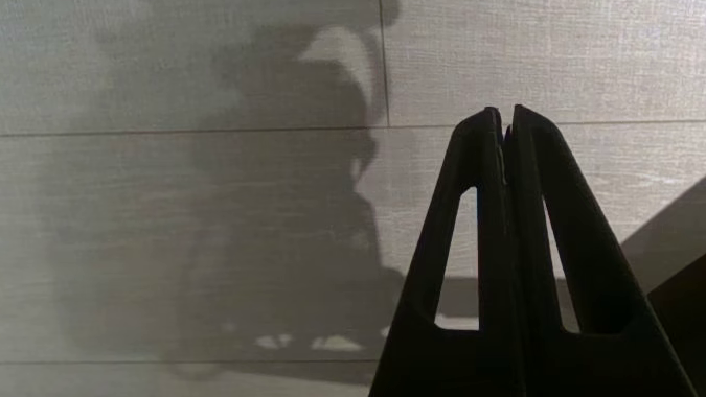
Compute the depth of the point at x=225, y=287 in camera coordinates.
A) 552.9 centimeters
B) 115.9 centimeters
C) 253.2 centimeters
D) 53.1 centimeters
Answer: D
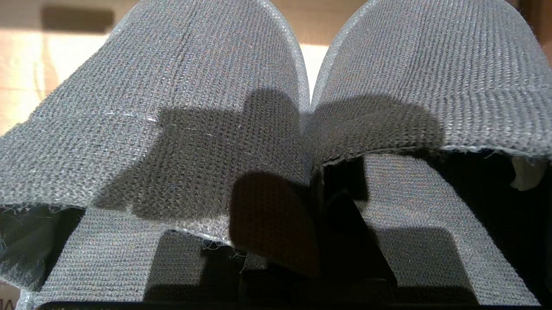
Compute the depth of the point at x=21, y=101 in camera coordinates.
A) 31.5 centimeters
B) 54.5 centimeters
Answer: B
